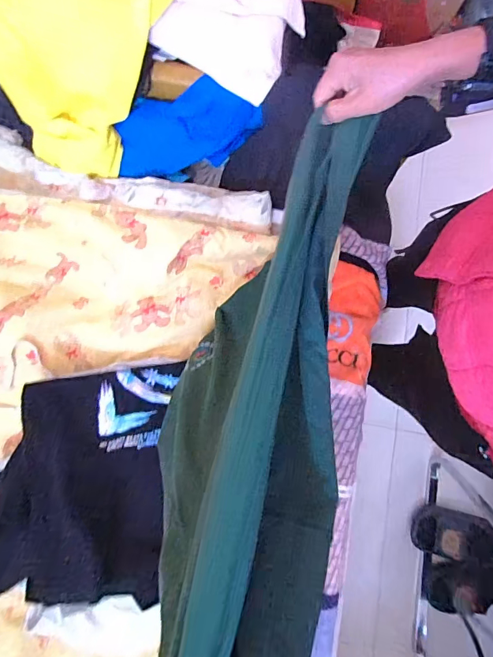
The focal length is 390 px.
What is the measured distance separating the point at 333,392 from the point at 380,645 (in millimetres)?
984

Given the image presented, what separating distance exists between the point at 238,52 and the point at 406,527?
1.532m

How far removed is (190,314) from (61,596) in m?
0.439

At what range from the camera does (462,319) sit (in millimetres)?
346

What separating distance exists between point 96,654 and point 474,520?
3.366 ft

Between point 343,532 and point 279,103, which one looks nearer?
point 279,103

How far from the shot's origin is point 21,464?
67.6 cm

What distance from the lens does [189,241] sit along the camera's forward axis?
2.208 feet

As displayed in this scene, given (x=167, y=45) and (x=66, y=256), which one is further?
(x=66, y=256)

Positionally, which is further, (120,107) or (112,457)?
(112,457)

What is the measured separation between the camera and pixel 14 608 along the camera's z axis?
78.2 centimetres

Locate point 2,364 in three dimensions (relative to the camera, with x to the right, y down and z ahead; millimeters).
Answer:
(-408, 36, 750)

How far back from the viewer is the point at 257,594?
35.1cm

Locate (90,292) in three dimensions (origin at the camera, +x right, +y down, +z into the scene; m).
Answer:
(-0.276, -0.087, 0.749)

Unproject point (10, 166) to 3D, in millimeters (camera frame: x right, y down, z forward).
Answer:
(-456, -335, 762)

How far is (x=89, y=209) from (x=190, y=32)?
1.135ft

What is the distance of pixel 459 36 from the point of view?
302 millimetres

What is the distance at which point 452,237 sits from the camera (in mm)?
378

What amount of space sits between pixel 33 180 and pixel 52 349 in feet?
1.078

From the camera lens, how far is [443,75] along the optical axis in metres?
0.327

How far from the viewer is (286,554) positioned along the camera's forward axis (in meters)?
0.367
